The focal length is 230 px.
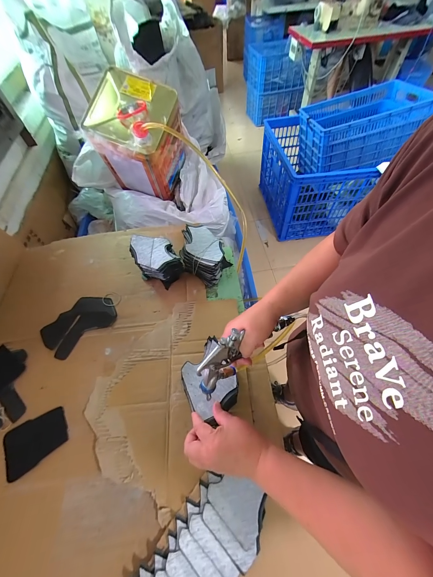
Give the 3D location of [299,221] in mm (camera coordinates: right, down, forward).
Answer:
(578, -462, 1615)

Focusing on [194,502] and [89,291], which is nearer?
[194,502]

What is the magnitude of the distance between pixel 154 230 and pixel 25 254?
447 mm

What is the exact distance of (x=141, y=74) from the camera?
82.1 centimetres

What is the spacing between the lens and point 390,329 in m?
0.21

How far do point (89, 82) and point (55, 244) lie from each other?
641mm

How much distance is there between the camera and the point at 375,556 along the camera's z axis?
0.24 meters

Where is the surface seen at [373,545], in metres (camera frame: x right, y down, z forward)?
(0.165, 0.271, 0.245)

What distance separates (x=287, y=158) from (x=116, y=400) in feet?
6.74

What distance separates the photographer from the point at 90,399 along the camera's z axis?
20.85 inches

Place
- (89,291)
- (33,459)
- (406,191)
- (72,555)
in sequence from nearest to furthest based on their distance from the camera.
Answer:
(406,191), (72,555), (33,459), (89,291)

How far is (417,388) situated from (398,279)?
3.53 inches

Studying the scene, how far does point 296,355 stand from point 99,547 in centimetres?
49.4

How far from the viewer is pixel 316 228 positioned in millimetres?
1681

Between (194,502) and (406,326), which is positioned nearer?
(406,326)

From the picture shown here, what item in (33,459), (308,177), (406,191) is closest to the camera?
(406,191)

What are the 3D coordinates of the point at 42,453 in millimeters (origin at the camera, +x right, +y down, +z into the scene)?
(-350, 331, 468)

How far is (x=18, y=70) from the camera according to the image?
1.03 meters

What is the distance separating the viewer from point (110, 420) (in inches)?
19.59

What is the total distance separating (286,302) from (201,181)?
779 mm

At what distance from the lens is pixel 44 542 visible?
41.9 cm

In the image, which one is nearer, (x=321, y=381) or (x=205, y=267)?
(x=321, y=381)

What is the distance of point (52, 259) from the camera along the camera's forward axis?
76.9 centimetres
